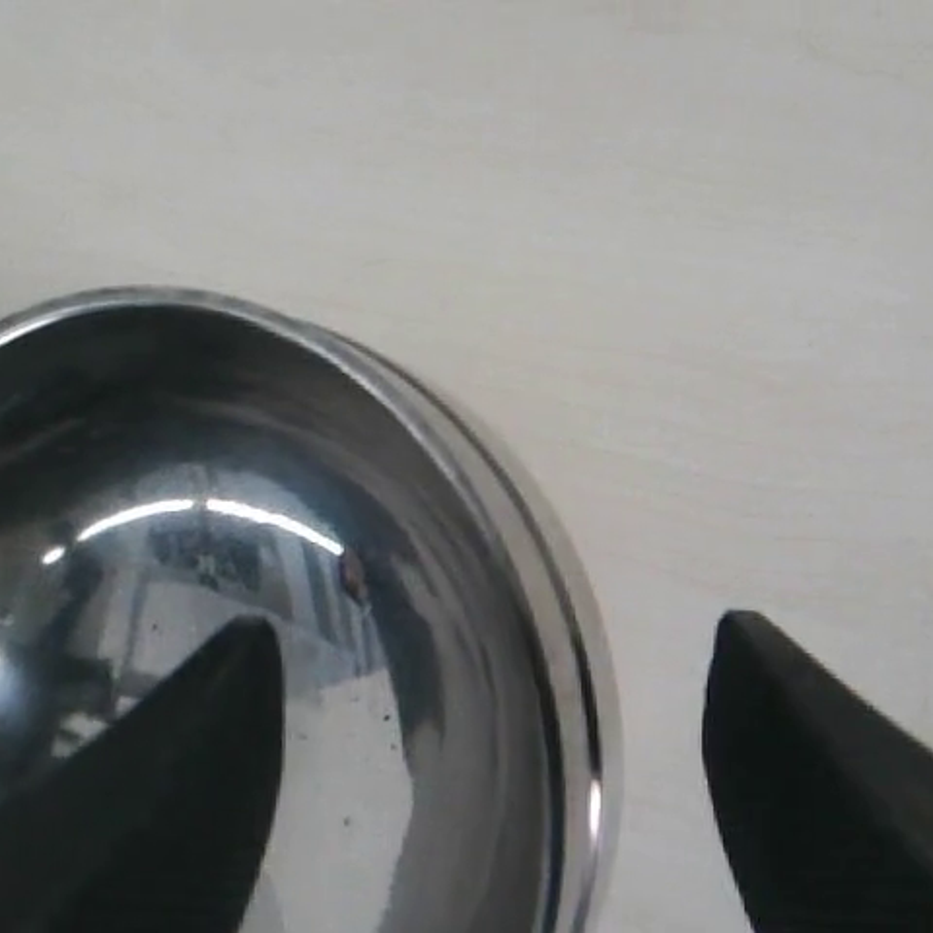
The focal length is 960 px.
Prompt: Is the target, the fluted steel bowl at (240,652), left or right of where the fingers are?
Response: Left.

